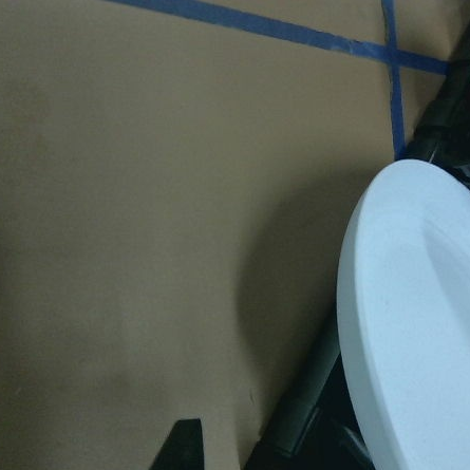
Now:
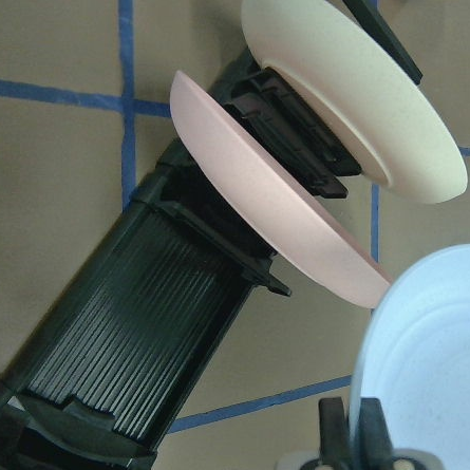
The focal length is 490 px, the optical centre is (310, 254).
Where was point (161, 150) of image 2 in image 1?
[423, 108]
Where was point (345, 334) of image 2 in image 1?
out of view
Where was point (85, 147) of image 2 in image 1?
[359, 101]
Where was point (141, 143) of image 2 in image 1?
[406, 99]
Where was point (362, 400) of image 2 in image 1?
on the gripper
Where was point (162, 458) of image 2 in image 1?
out of view
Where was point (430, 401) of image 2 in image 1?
out of view
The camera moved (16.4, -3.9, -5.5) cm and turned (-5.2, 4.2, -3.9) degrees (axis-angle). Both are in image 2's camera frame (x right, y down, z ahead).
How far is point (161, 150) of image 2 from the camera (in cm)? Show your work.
Match in image 1: (423, 108)
Lens distortion: small
Corrected for the turn = (423, 108) rotated by (5.2, -4.2, 3.9) degrees = (400, 68)
Disparity in x = 400 - 161 = 239 px
Pixels from centre = 400 - 310 = 90 px
Depth = (focal length × move right - pixels from centre × move ahead) / disparity = (490 × 16.4 - 90 × (-5.5)) / 239 = (8036 - (-495)) / 239 = 8531 / 239 = 35.7 cm
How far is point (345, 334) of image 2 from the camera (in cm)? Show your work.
Match in image 1: out of view, so can't triangulate
Depth by eye ≈ 47.8 cm
